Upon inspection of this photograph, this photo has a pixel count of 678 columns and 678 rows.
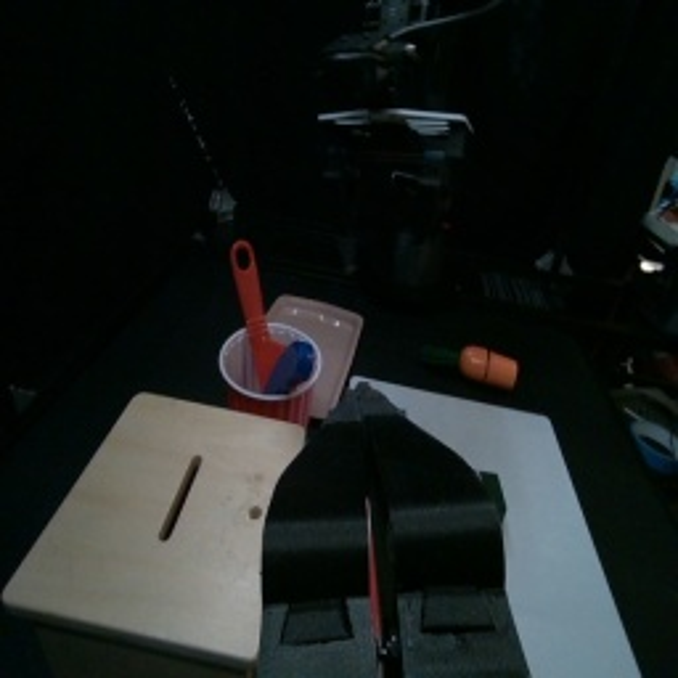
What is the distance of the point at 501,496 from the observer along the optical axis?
0.398m

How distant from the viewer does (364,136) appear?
1.341ft

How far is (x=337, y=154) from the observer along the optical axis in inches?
16.32

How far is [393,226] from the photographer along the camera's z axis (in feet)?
2.145

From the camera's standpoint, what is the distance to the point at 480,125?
31.61 inches

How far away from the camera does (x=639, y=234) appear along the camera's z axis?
82.3 centimetres

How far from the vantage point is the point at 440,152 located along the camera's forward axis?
0.398 metres

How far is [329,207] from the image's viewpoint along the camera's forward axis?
88.9 cm

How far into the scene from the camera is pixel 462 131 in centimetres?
39.5
